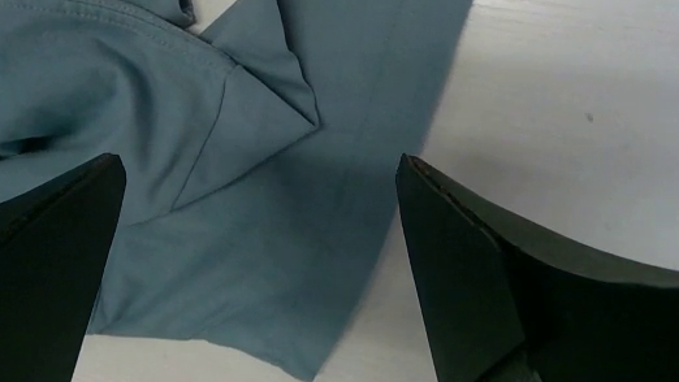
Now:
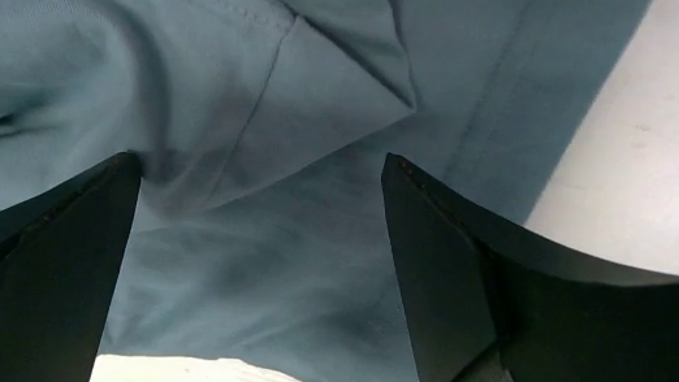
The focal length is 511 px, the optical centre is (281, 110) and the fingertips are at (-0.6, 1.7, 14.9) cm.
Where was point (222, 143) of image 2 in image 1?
[190, 152]
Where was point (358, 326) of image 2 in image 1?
[293, 302]
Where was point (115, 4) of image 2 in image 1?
[123, 58]
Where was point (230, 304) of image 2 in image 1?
[199, 290]
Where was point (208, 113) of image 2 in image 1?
[181, 129]
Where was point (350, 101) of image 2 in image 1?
[275, 122]
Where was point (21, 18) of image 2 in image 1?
[63, 66]
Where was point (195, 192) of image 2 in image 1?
[170, 191]
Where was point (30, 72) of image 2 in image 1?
[66, 101]
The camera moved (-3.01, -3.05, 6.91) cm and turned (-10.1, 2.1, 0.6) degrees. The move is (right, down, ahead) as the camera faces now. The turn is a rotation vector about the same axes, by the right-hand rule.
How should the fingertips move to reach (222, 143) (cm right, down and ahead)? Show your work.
Same point in image 1: (190, 152)
Lens distortion: small
With the camera's turn undone = (190, 152) rotated by (10.1, -2.1, -0.6) degrees = (170, 63)
Parallax in y = 63 - 143 = -80 px
Pixels from centre = 63 - 110 = -47 px
Depth = (focal length * move down - pixels from centre * move ahead) / parallax = (511 * (-3.05) - (-47) * 6.91) / (-80) = (-1558.55 - (-324.77)) / (-80) = -1233.78 / (-80) = 15.4 cm
Right of the camera = (x - centre x) * depth / focal length = (222 - 281) * 15.4 / 511 = -1.8 cm
Down from the camera = (y - centre y) * depth / focal length = (143 - 110) * 15.4 / 511 = 1.0 cm
Offset = (right, down, depth) - fingertips = (-1.8, 1.0, 15.4) - (-0.6, 1.7, 14.9) = (-1.2, -0.7, 0.5) cm
Between the fingers? maybe
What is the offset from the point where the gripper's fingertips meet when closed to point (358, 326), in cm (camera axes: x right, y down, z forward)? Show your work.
Same point in image 1: (293, 302)
Lens distortion: small
With the camera's turn undone = (293, 302) rotated by (10.1, -2.1, -0.6) degrees = (276, 205)
Parallax in y = 205 - 326 = -121 px
Pixels from centre = 205 - 110 = 95 px
Depth = (focal length * move down - pixels from centre * move ahead) / parallax = (511 * (-3.05) - 95 * 6.91) / (-121) = (-1558.55 - 656.45) / (-121) = -2215 / (-121) = 18.3 cm
Right of the camera = (x - centre x) * depth / focal length = (358 - 281) * 18.3 / 511 = 2.8 cm
Down from the camera = (y - centre y) * depth / focal length = (326 - 110) * 18.3 / 511 = 7.7 cm
Offset = (right, down, depth) - fingertips = (2.8, 7.7, 18.3) - (-0.6, 1.7, 14.9) = (3.4, 6.0, 3.4) cm
Between the fingers? no
